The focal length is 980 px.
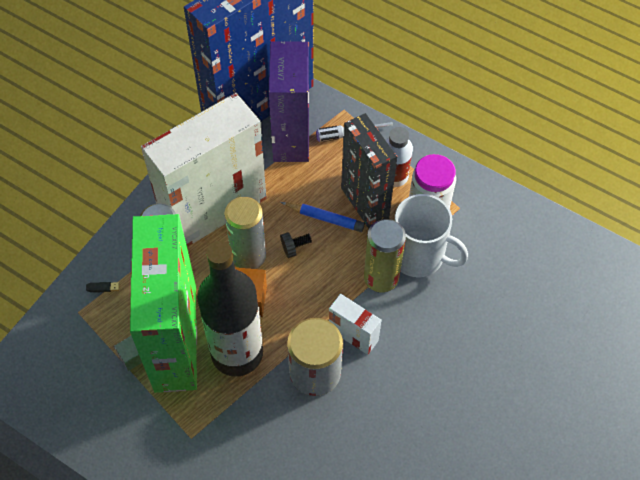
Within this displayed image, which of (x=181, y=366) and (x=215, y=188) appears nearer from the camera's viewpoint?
(x=181, y=366)

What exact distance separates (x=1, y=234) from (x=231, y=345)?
1.123 m

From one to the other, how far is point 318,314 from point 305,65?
14.48 inches

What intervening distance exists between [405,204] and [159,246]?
375 mm

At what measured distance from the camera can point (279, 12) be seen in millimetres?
1436

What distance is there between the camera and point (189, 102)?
241.7 centimetres

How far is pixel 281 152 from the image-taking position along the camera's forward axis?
5.095 feet

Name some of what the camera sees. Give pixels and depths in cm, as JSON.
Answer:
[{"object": "cube", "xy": [128, 353], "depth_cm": 137.9}, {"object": "mug", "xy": [426, 226], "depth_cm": 149.3}]

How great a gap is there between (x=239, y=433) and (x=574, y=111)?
1411mm

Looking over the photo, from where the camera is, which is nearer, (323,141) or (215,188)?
(215,188)

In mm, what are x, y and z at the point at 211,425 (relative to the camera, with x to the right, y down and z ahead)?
(-151, 258, 1362)

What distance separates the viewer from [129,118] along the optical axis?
2.392 meters

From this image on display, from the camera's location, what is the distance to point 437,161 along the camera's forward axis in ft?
4.703

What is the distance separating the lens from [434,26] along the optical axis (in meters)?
2.541

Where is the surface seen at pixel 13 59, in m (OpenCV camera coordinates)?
(-0.777, -0.457, 2.481)

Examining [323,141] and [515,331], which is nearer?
[515,331]

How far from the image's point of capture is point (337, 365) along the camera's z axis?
1323 millimetres

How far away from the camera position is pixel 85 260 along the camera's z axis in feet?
4.886
